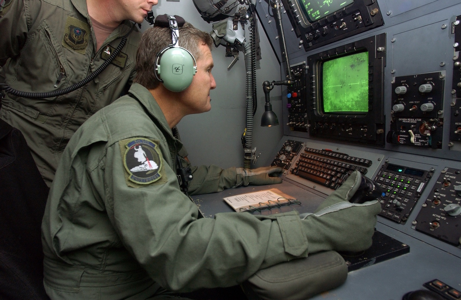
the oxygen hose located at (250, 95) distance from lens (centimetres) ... 149.0
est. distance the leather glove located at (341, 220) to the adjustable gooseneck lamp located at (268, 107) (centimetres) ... 76.9
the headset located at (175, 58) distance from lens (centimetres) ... 85.0
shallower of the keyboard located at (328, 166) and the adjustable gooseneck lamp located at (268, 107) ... keyboard
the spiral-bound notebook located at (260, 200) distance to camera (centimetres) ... 105.7
